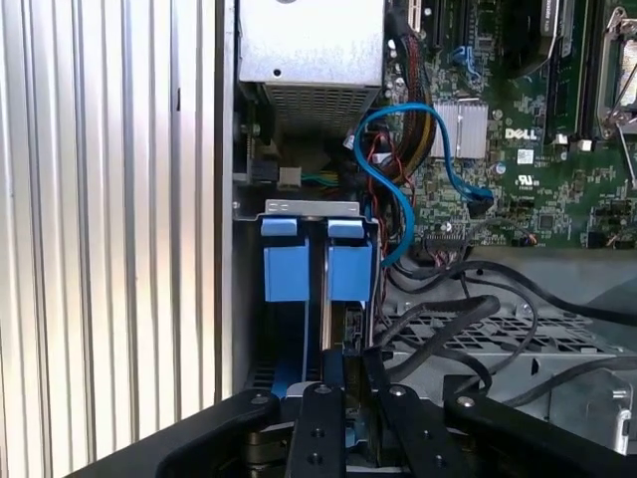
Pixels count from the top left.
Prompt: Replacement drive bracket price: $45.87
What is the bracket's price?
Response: $45.87

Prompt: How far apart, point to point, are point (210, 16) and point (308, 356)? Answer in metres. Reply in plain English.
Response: About 0.278 m apart.

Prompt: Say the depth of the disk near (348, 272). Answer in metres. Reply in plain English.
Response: The disk near (348, 272) sits about 0.189 m away.

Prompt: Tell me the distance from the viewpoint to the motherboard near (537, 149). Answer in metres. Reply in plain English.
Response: I'd say 0.323 m.

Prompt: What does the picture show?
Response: A robot gripper reaches into an open computer case with cables, blue plastic parts and a green circuit board.

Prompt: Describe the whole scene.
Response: An opened computer lies beside a ridged, pale metallic surface on the left. Inside are a silver metal box at the top, a green Dell board at the upper right, and blue and black cables. A black gripper reaches in from the bottom, near two blue plastic pieces.

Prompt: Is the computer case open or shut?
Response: The computer case is open, with its insides showing.

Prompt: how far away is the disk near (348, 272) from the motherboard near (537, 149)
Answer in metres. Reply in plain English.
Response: It comes to 0.233 m.

